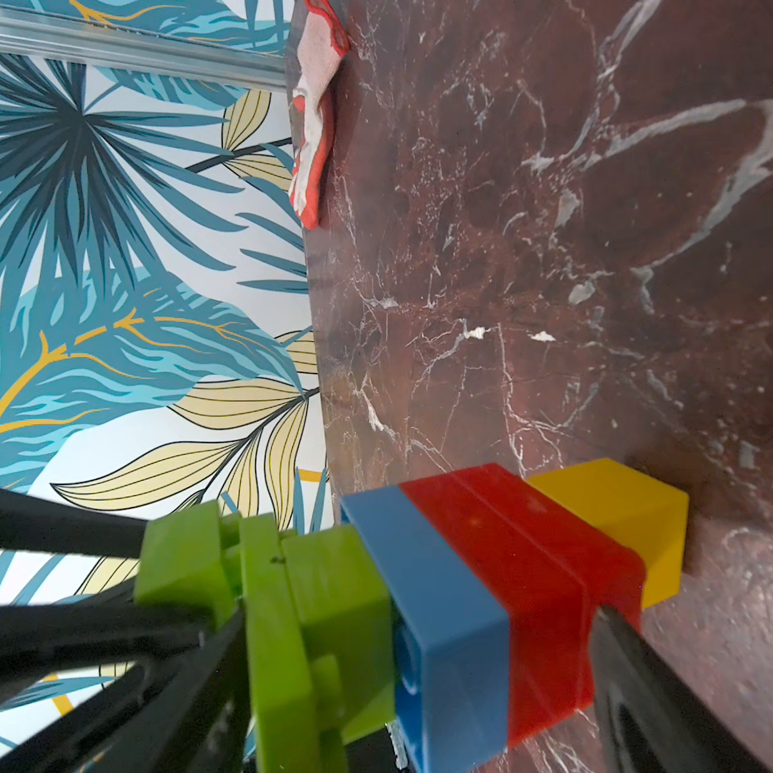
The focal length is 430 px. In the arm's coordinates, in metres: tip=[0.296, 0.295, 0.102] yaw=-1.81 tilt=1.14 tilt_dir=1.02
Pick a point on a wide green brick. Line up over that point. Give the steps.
Wide green brick: pixel (276, 641)
Spot straight below the gripper: (425, 627)
Error right in the picture ~ -0.002 m
Error up in the picture ~ 0.006 m, ignoring height (the point only appears below the landing spot because of the viewpoint)
Picture right, in the arm's axes = (cos(yaw), sin(yaw)) = (cos(-1.81), sin(-1.81)) = (-0.237, -0.972)
Picture up, in the arm's axes = (-sin(yaw), cos(yaw)) = (0.972, -0.237)
Move = error right * picture right + error up * picture up = -0.002 * (-0.237, -0.972) + 0.006 * (0.972, -0.237) = (0.006, 0.001) m
Target = tip + move = (0.296, 0.295) + (0.006, 0.001) = (0.302, 0.296) m
Length of the move = sqrt(0.006**2 + 0.001**2) = 0.006 m
Lined up to begin with (within 0.02 m)? 0.006 < 0.02, so yes
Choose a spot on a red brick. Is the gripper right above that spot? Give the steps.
Red brick: pixel (545, 601)
Spot straight below the gripper: (425, 627)
Error right in the picture ~ 0.012 m
Error up in the picture ~ 0.007 m
Picture right, in the arm's axes = (cos(yaw), sin(yaw)) = (cos(-1.81), sin(-1.81)) = (-0.237, -0.972)
Picture up, in the arm's axes = (-sin(yaw), cos(yaw)) = (0.972, -0.237)
Move = error right * picture right + error up * picture up = 0.012 * (-0.237, -0.972) + 0.007 * (0.972, -0.237) = (0.004, -0.013) m
Target = tip + move = (0.296, 0.295) + (0.004, -0.013) = (0.300, 0.282) m
Length of the move = sqrt(0.004**2 + (-0.013)**2) = 0.014 m
Lined up (within 0.02 m)? 0.014 < 0.02, so yes
